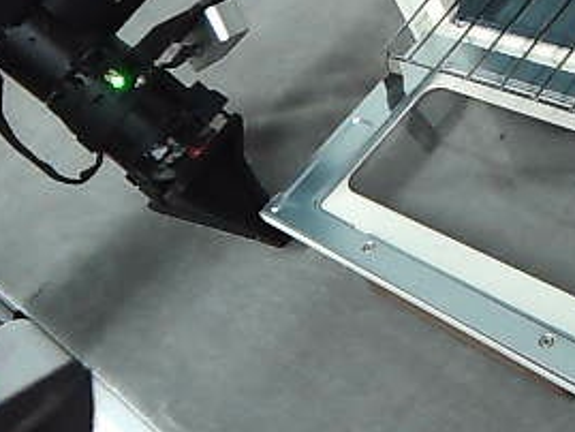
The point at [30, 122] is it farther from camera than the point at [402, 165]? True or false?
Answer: true
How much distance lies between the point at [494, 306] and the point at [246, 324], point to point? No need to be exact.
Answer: approximately 0.17 meters
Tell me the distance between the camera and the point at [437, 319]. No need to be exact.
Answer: approximately 0.52 meters
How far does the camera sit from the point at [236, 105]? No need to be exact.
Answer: approximately 0.72 meters
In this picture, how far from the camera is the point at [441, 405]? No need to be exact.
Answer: approximately 0.49 meters
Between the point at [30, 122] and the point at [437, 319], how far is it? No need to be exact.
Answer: approximately 0.45 meters
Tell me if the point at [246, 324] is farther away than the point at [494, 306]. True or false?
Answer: true
